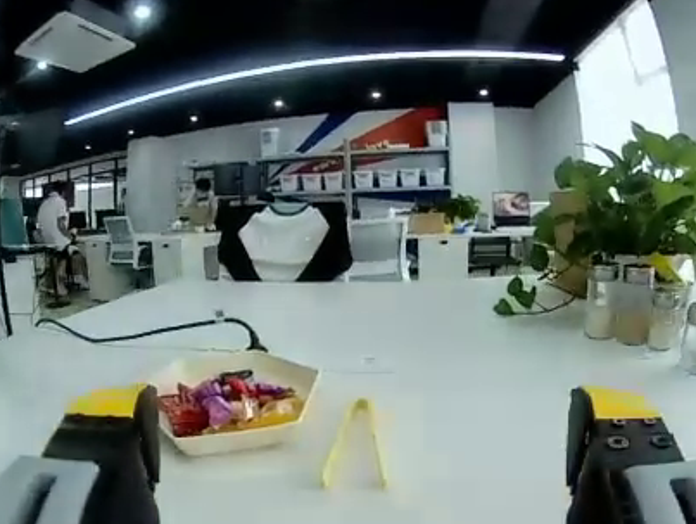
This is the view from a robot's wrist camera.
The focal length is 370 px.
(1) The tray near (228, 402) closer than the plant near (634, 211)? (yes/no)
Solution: Yes
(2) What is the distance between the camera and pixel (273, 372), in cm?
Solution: 43.9 centimeters
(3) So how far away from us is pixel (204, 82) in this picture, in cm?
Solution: 356.9 centimeters
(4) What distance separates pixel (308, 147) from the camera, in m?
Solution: 5.188 meters
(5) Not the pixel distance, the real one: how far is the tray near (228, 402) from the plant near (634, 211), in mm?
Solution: 627 millimeters
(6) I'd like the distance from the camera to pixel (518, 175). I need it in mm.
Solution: 4533 millimeters
